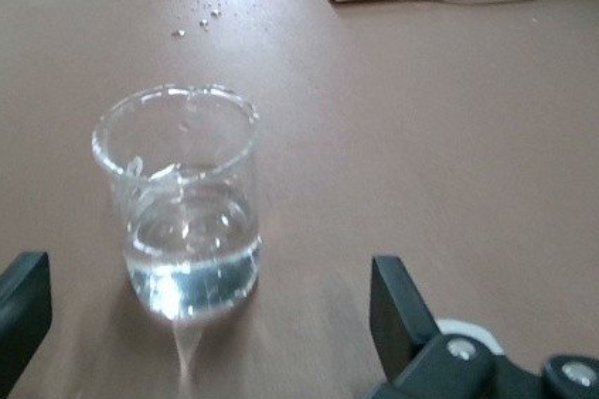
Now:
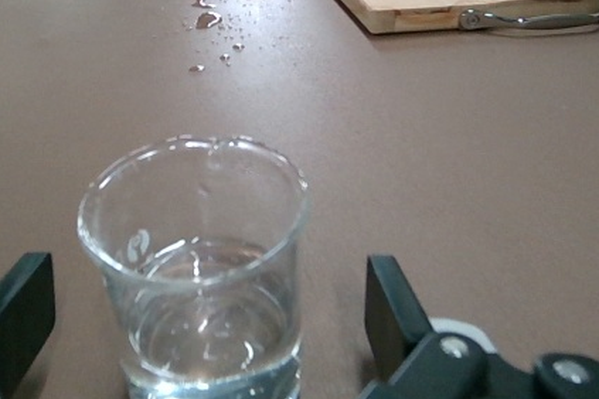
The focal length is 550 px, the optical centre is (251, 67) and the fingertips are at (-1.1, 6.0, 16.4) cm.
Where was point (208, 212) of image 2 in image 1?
[187, 144]
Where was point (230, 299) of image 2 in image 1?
[205, 210]
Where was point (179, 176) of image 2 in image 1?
[165, 116]
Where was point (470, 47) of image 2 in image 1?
[423, 14]
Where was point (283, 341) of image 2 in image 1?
[242, 234]
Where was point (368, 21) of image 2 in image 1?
out of view
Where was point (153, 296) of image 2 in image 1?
[148, 203]
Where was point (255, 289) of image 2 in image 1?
[224, 203]
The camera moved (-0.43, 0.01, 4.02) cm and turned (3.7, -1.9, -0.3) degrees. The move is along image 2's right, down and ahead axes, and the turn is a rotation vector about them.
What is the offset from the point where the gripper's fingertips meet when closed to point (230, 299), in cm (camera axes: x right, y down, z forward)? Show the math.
Match in image 1: (205, 210)
Lens distortion: small
Corrected for the turn = (205, 210) rotated by (-3.7, 1.9, 0.3) degrees = (222, 248)
Disparity in y = 248 − 299 = -51 px
Pixels from centre = 248 − 67 = 181 px
Depth = (focal length × move down − pixels from centre × move ahead) ÷ disparity = (550 × 0.01 − 181 × 4.02) ÷ (-51) = (5.5 − 727.62) ÷ (-51) = -722.12 ÷ (-51) = 14.2 cm
Right of the camera = (x − centre x) × depth ÷ focal length = (230 − 251) × 14.2 ÷ 550 = -0.5 cm
Down from the camera = (y − centre y) × depth ÷ focal length = (299 − 67) × 14.2 ÷ 550 = 6.0 cm
Offset = (right, down, depth) − fingertips = (-0.5, 6.0, 14.2) − (-1.1, 6.0, 16.4) = (0.6, 0.0, -2.2) cm
Would the fingertips close on that exact spot? yes
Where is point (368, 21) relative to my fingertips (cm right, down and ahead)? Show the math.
Match in image 1: out of view, so can't triangulate
Depth by eye ≈ 36.6 cm
Right of the camera = (x − centre x) × depth ÷ focal length = (368 − 251) × 36.6 ÷ 550 = 7.8 cm
Down from the camera = (y − centre y) × depth ÷ focal length = (21 − 67) × 36.6 ÷ 550 = -3.1 cm
Offset = (right, down, depth) − fingertips = (7.8, -3.1, 36.6) − (-1.1, 6.0, 16.4) = (8.9, -9.1, 20.2) cm
Would the fingertips close on that exact spot? no
